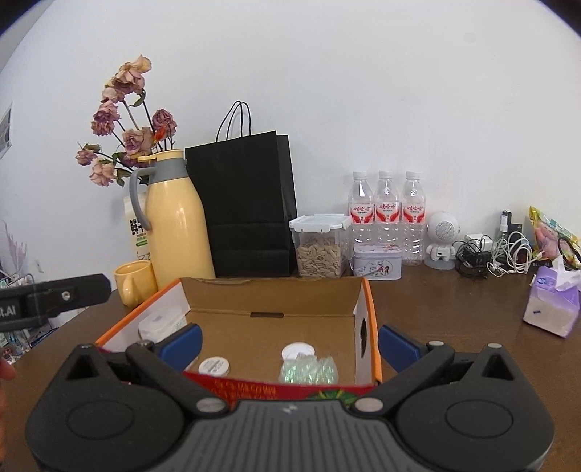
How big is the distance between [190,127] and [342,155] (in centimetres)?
44.0

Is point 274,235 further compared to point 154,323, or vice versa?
point 274,235

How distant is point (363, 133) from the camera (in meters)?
0.59

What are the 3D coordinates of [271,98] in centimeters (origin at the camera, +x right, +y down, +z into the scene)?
(-5.0, -42.0, 60.4)

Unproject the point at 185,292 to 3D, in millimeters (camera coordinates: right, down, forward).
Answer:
(-198, 56, 476)

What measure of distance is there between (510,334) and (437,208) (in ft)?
1.27

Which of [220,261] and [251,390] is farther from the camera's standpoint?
[220,261]

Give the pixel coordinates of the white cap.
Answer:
(298,351)

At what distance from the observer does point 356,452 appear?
42 millimetres

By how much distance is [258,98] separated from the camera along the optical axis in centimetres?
60.9

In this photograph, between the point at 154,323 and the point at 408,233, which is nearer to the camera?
the point at 154,323

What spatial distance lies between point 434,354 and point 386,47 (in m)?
0.73

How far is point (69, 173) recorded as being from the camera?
843 mm

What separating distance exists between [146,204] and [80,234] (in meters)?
0.76

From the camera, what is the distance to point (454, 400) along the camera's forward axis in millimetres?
51

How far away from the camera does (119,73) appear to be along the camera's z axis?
346mm

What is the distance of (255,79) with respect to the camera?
1.943 ft

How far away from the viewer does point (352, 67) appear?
531 mm

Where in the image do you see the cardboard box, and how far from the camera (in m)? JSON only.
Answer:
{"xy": [271, 295], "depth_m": 0.445}
